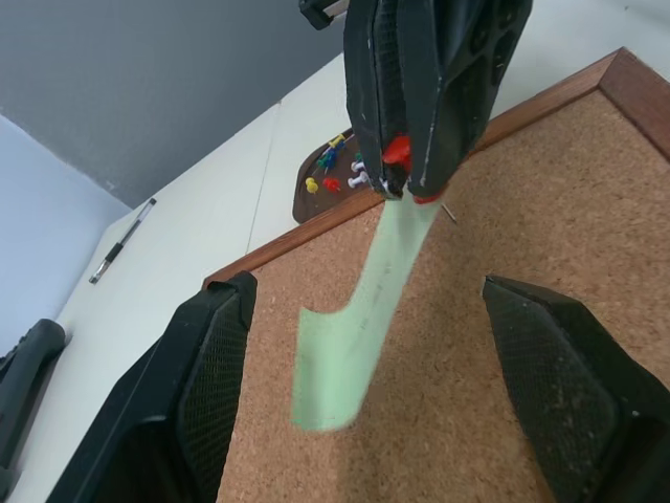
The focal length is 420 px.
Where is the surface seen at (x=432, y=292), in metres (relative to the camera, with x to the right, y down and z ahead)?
(0.041, 0.016, 0.175)

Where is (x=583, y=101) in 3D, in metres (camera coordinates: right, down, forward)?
(0.114, -0.070, 0.187)

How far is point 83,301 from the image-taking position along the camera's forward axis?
0.538 m

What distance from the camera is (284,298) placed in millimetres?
240

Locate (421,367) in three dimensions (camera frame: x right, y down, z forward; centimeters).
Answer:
(3.3, 4.3, 15.8)

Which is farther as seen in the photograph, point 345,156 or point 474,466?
point 345,156

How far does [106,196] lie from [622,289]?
801 mm

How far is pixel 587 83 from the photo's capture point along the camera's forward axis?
0.616 feet

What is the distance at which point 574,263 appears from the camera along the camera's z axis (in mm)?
145

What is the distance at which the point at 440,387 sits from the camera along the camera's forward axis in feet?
0.487

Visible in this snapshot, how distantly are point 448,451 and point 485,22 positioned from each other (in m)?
0.122

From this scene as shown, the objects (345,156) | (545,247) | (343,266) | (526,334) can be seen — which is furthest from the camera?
(345,156)

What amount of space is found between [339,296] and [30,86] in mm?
667

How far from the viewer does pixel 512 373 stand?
0.091 meters

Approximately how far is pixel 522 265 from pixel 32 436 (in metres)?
0.442

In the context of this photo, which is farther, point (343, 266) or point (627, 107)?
point (343, 266)

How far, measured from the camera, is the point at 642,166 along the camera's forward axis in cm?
15.0

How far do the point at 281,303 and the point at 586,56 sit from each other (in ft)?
0.705

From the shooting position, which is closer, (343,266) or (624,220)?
(624,220)

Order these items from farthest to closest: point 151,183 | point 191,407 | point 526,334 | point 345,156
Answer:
point 151,183 > point 345,156 > point 526,334 > point 191,407

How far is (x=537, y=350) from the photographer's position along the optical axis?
0.252 feet

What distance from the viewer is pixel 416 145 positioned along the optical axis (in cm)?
7.6

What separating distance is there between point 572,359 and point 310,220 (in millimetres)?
213
